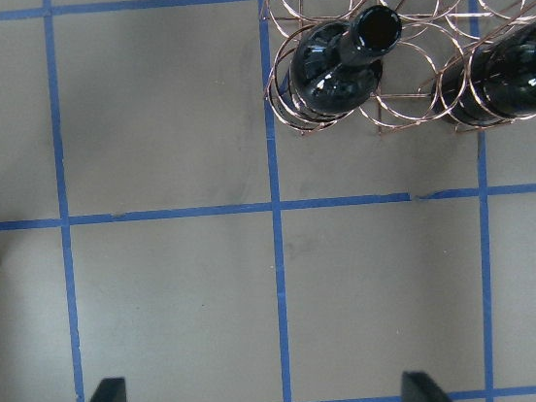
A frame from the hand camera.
Give the end-effector-frame move to the bottle at (336, 67), all three parts.
[1] 6.6cm to the left / 15.2cm down / 18.0cm forward
[2] 6.6cm to the right / 15.2cm down / 18.0cm forward
[3] 6.6cm to the right / 15.2cm up / 18.0cm forward
[4] 6.6cm to the left / 15.2cm up / 18.0cm forward
=> 3
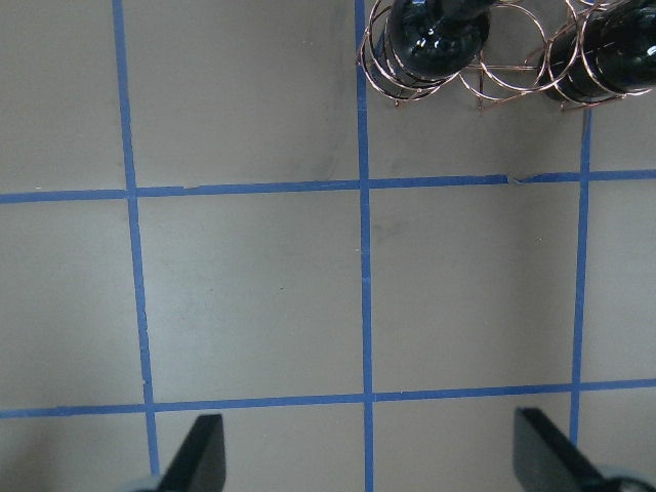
Give the end-effector-frame move to the bottle at (620, 33), all three parts.
[1] 20.5cm to the left / 20.0cm up / 21.1cm forward
[2] 20.5cm to the left / 20.0cm down / 21.1cm forward
[3] 20.5cm to the right / 20.0cm down / 21.1cm forward
[4] 20.5cm to the right / 20.0cm up / 21.1cm forward
=> 4
